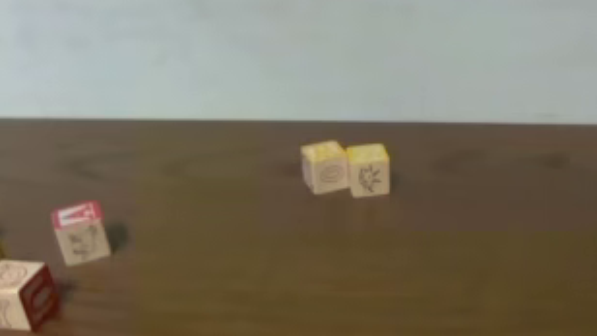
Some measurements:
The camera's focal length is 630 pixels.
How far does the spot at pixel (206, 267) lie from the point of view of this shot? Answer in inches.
16.9 in
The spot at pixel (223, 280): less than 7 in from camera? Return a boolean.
False
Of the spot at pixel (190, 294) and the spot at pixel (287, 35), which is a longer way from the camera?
The spot at pixel (287, 35)
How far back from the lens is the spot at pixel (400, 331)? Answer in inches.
13.9 in
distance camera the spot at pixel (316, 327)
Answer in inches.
14.3 in
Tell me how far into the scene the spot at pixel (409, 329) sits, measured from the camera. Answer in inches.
13.9 in
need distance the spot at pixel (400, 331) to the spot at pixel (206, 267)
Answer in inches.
5.7 in
